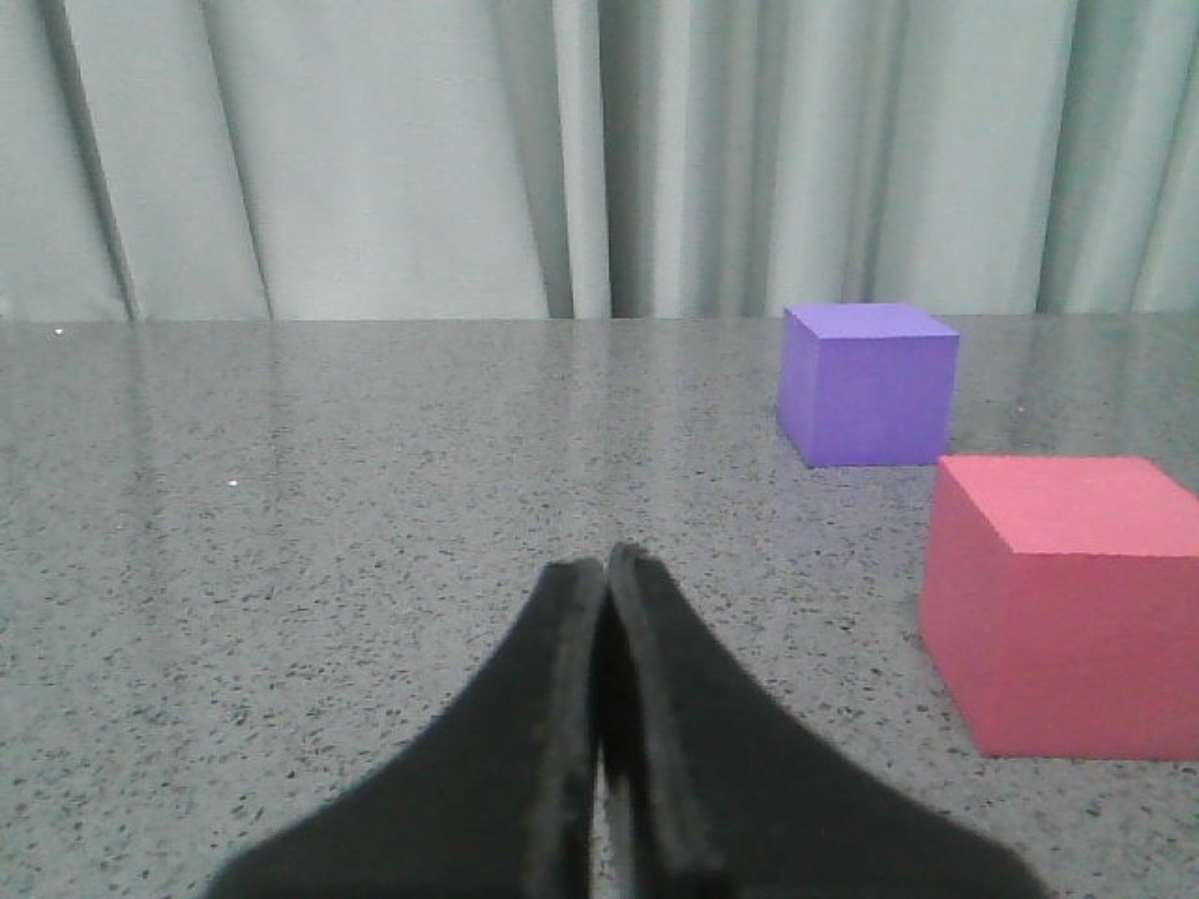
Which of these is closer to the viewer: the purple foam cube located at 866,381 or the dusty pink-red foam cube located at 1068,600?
dusty pink-red foam cube

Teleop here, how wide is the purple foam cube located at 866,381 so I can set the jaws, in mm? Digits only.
81

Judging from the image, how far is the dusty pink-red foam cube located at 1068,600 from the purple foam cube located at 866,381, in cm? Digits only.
18.4

